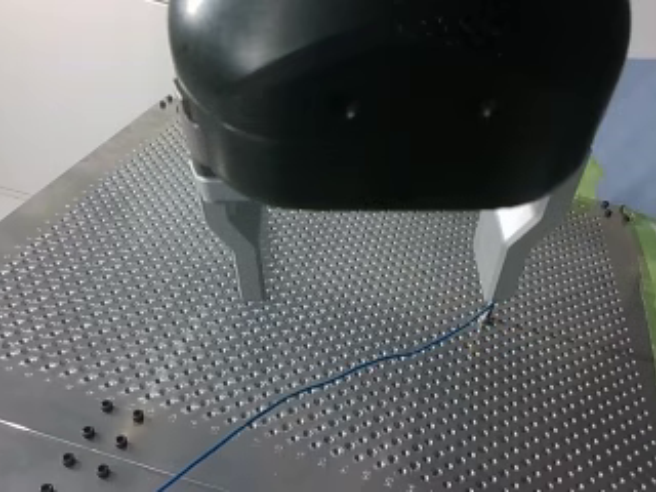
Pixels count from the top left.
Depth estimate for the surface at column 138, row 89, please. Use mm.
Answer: 1672 mm.
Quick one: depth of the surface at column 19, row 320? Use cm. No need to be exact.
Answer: 62 cm.
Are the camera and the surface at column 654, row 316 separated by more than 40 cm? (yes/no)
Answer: Yes.
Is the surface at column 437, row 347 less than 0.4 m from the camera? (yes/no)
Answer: No.
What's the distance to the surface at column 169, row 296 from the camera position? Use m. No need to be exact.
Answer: 0.69 m.
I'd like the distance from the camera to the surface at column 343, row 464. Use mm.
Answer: 542 mm.
